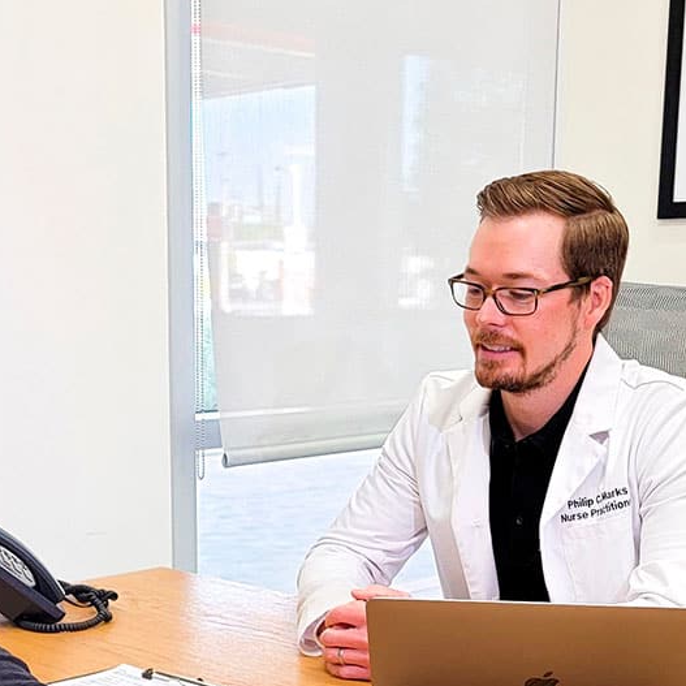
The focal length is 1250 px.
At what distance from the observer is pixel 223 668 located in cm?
156

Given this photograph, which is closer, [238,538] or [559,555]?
[559,555]

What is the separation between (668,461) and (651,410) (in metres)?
0.09

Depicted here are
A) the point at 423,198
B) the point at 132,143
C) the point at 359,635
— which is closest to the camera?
the point at 359,635

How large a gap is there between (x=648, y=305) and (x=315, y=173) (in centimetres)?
95

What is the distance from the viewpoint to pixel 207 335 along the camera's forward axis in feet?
9.10

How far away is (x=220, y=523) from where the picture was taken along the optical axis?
288 centimetres

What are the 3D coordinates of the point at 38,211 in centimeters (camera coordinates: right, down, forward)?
(-60, -26, 244)

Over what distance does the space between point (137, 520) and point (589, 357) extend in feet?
3.74

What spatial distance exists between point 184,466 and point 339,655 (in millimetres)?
1260

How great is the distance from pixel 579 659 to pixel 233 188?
1816mm

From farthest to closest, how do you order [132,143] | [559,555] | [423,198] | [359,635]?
[423,198], [132,143], [559,555], [359,635]

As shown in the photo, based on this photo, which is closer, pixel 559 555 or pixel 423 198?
pixel 559 555

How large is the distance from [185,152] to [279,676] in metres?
1.47

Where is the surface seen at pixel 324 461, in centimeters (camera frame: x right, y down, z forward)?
(-5, 30, 312)

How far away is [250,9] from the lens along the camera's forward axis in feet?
9.18

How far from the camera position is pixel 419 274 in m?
3.24

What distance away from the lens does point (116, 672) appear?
1.48m

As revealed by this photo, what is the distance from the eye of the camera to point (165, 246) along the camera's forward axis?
2.68 m

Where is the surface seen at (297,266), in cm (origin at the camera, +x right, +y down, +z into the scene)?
(-11, -18, 292)

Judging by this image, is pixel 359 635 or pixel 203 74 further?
pixel 203 74

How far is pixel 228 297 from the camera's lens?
9.18 feet

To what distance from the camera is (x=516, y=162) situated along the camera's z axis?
355 centimetres
